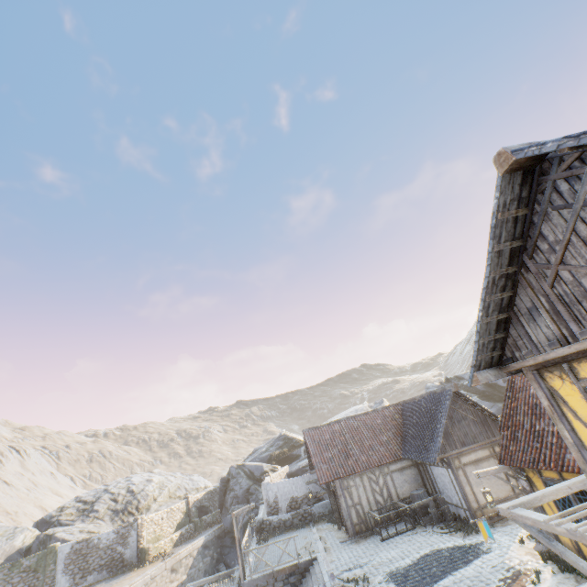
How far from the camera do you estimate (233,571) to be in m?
17.6

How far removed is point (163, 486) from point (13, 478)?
47966 millimetres

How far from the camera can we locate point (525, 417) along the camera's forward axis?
1105cm

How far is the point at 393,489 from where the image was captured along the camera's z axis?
1756cm

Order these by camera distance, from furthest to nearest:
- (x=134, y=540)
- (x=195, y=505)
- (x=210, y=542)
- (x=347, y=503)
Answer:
1. (x=195, y=505)
2. (x=210, y=542)
3. (x=134, y=540)
4. (x=347, y=503)

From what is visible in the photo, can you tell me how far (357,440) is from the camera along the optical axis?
19859 millimetres

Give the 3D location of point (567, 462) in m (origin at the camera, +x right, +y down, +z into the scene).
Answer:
(8.08, 5.00, 8.66)

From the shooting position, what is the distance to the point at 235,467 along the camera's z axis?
110 feet

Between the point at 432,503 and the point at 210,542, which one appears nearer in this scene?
the point at 432,503

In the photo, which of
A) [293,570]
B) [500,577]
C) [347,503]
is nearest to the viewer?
[500,577]

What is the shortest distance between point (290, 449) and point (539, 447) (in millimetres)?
34002

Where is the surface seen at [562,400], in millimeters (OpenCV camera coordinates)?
(4976, 1975, 5426)

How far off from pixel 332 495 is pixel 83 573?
66.9 ft

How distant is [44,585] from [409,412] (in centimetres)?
2955

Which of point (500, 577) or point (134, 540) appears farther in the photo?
point (134, 540)

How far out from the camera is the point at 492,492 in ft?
46.5

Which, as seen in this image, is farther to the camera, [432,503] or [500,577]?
[432,503]

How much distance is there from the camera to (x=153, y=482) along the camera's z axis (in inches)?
1395

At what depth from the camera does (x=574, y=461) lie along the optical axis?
335 inches

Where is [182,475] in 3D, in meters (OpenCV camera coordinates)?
(-15.45, 25.45, 41.03)

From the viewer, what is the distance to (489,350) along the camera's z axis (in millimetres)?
6148

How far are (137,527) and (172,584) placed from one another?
521 centimetres

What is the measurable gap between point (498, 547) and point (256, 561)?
13000 mm
